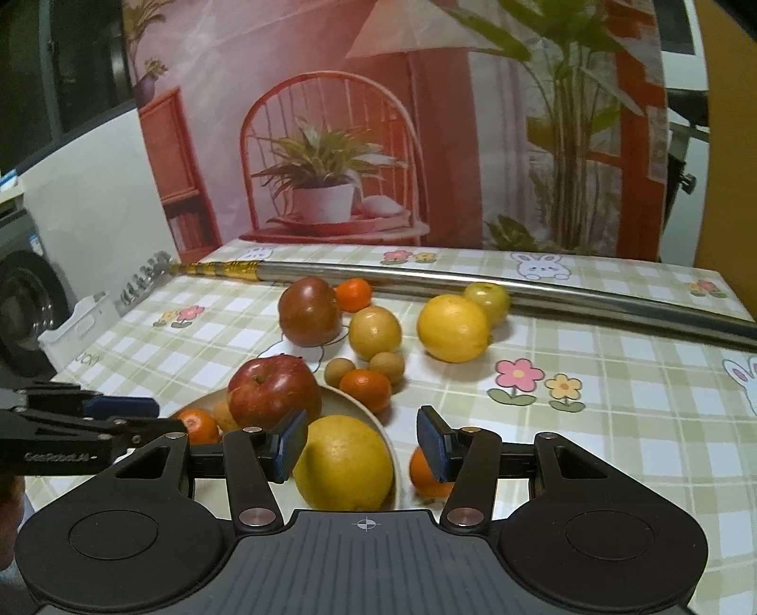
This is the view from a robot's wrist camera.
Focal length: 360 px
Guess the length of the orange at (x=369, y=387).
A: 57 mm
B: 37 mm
B
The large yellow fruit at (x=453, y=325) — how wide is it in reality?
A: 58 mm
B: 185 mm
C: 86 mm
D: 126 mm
A
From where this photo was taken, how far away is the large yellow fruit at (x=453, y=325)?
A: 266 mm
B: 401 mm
A
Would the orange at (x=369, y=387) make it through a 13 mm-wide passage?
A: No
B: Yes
A
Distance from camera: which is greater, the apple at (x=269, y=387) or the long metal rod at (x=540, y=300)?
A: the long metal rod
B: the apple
A
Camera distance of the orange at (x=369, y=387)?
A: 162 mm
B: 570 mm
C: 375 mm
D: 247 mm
D
